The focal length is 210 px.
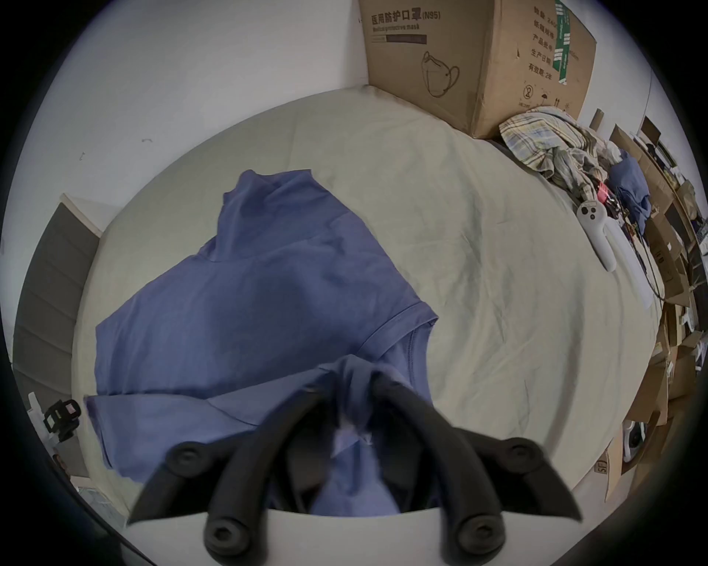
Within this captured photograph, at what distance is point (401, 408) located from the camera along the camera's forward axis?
6.8 centimetres

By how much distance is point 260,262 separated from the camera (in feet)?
0.734

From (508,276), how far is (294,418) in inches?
9.29

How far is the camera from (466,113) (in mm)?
305

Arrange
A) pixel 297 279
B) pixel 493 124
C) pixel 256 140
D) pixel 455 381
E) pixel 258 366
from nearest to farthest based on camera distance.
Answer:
pixel 455 381 < pixel 258 366 < pixel 297 279 < pixel 493 124 < pixel 256 140

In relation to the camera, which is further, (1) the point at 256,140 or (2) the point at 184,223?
(1) the point at 256,140

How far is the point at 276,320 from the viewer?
0.636 feet

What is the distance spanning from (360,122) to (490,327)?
463 millimetres

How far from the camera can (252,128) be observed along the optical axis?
472 millimetres

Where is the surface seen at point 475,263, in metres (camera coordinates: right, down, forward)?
(0.131, -0.021, 0.201)

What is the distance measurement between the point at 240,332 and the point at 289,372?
2.75 inches

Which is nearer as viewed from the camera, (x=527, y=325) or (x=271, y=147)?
(x=527, y=325)

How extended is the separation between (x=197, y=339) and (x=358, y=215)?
0.246m

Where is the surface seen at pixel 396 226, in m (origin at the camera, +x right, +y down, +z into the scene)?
(0.049, -0.066, 0.233)

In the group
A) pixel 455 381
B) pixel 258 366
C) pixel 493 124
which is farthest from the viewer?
pixel 493 124

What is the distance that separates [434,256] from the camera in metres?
0.210

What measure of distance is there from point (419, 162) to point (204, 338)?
0.385 m

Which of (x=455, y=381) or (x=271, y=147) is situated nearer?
(x=455, y=381)

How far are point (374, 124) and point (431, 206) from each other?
0.280 meters

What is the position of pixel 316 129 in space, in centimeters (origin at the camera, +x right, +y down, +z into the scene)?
(-8.3, -34.7, 38.4)

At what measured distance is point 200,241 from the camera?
269 mm

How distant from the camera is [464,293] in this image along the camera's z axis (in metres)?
0.189

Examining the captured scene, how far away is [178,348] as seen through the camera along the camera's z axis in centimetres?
19.4
